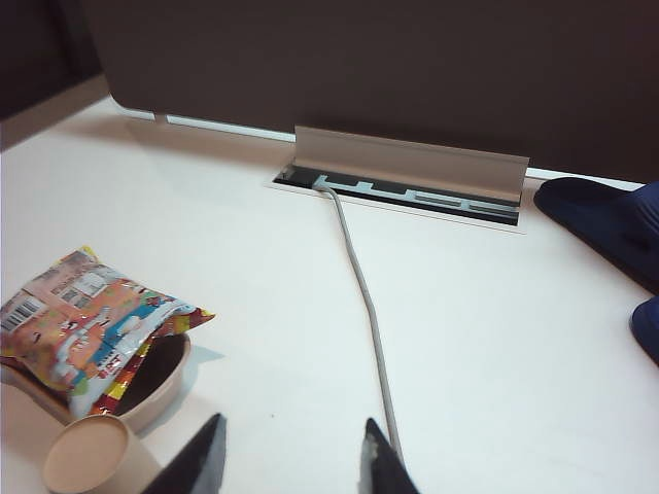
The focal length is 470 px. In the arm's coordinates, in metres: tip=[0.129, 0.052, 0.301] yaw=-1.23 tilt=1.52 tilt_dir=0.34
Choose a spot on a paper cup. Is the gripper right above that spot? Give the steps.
Paper cup: at (88, 455)
Where the gripper would land: below the image
Gap right in the image: about -0.161 m
Gap up in the image: about 0.108 m
Image right, in the arm's axes = (cos(yaw), sin(yaw)) = (cos(-1.23), sin(-1.23)) = (0.334, -0.942)
Image up, in the arm's axes = (-sin(yaw), cos(yaw)) = (0.942, 0.334)
Move = gap right * image right + gap up * image up = -0.161 * (0.334, -0.942) + 0.108 * (0.942, 0.334) = (0.048, 0.188) m
New position = tip + move = (0.129, 0.052) + (0.048, 0.188) = (0.177, 0.240) m
Distance to move = sqrt(0.048^2 + 0.188^2) = 0.194 m
Lined up (within 0.02 m)? 0.194 >= 0.02, so no
